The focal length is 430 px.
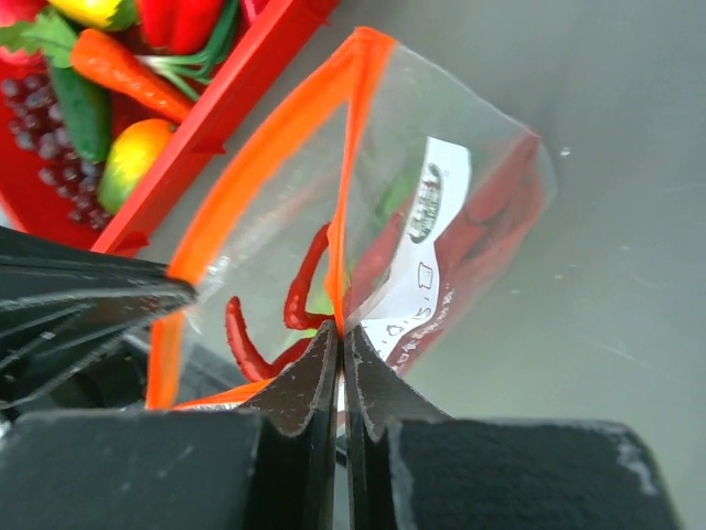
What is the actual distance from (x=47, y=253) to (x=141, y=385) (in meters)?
0.403

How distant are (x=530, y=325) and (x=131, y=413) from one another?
34.0 cm

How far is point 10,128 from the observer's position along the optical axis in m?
0.434

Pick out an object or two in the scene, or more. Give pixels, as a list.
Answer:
- white printed label (425, 221)

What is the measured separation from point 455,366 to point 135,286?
10.80 inches

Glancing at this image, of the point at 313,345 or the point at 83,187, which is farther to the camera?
the point at 83,187

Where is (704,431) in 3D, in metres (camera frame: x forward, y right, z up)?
(0.302, 0.248, -0.115)

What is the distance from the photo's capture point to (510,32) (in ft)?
0.983

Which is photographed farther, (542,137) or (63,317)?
(542,137)

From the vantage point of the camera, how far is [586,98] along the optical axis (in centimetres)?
29.0

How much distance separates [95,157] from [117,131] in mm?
50

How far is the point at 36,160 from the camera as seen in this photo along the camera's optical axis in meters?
0.472

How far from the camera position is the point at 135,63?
1.237 feet

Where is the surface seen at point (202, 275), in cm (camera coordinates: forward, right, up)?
(19.2, -6.7, -0.3)

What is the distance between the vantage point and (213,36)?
35.4 cm

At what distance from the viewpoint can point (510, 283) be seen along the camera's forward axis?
334 millimetres

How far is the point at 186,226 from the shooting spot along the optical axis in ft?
1.477

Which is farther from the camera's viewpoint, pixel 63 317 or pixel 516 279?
pixel 516 279
